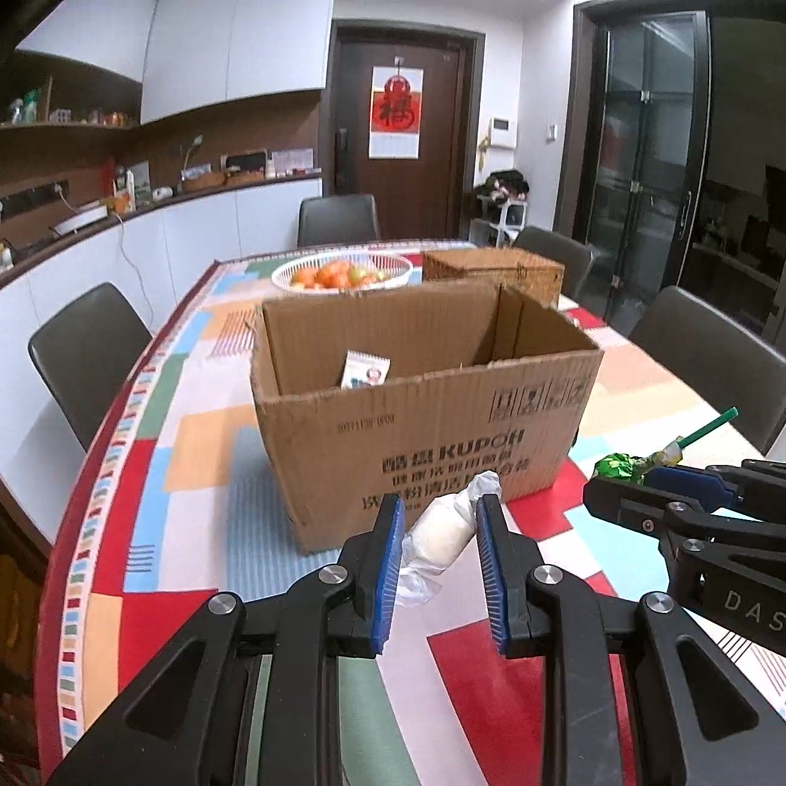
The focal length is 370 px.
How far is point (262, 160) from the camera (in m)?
1.565
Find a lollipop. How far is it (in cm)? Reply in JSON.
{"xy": [617, 467], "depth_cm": 15.7}
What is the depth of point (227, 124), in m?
1.367
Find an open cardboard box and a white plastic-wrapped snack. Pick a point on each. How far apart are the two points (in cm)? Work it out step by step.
Open cardboard box: at (420, 418), depth ~ 21.6 cm
White plastic-wrapped snack: at (444, 532), depth ~ 11.3 cm
Gap in the image plane ~ 3.7 cm
Depth gap = 21.6 - 11.3 = 10.3 cm
Straight-line distance = sqrt(gap in the image plane**2 + depth gap**2) = sqrt(3.7**2 + 10.3**2) = 10.9 cm
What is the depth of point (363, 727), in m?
0.165
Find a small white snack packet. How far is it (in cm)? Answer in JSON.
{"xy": [364, 370], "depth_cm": 33.0}
